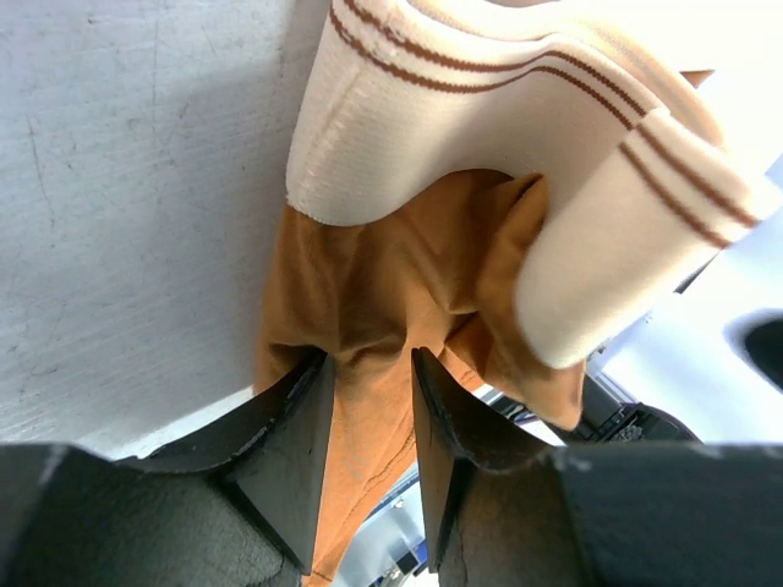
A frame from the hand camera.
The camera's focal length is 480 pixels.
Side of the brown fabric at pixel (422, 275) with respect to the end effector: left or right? right
